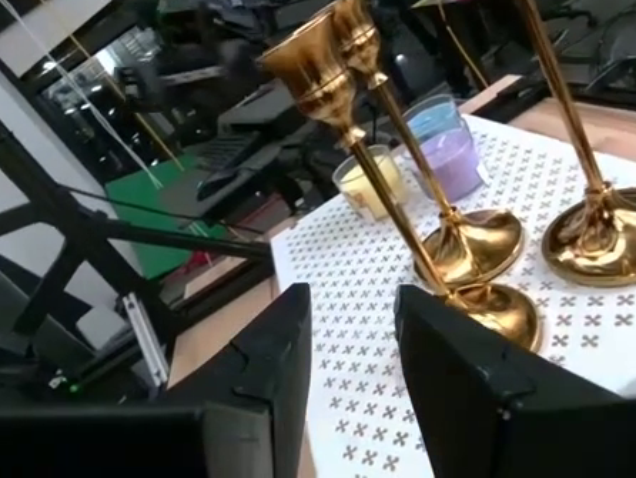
In which direction and by how much should the end effector translate sideways to align with the holders located at <467, 239>?
(a) 7.4 cm left
(b) 7.4 cm right
Answer: b
how far do I still have to push forward to be even with the holders located at <467, 239>
(a) 7.3 cm
(b) 14.3 cm
Answer: b
